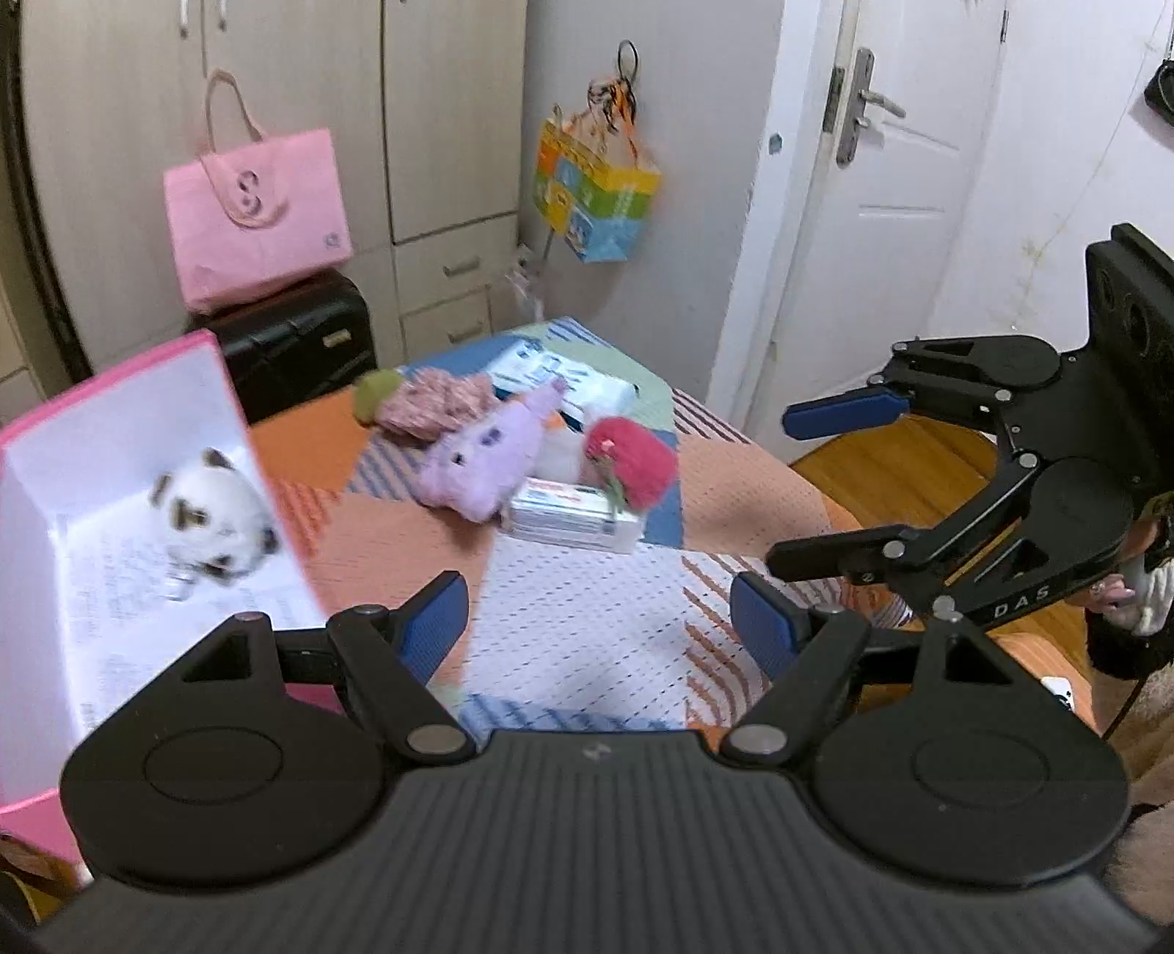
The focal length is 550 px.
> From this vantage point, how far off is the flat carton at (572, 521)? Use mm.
329 millimeters
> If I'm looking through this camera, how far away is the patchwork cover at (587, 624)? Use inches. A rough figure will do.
12 inches
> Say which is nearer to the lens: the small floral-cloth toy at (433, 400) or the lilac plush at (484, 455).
the lilac plush
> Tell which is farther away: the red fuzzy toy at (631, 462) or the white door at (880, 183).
the white door
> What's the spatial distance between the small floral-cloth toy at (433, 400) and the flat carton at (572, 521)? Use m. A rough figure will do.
0.14 meters
